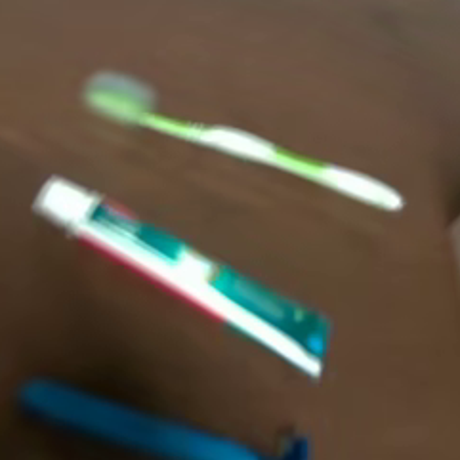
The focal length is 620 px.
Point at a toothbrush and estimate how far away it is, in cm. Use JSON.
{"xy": [119, 96], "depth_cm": 34.3}
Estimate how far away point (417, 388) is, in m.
0.29
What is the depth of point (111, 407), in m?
0.23
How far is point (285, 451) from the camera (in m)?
0.25
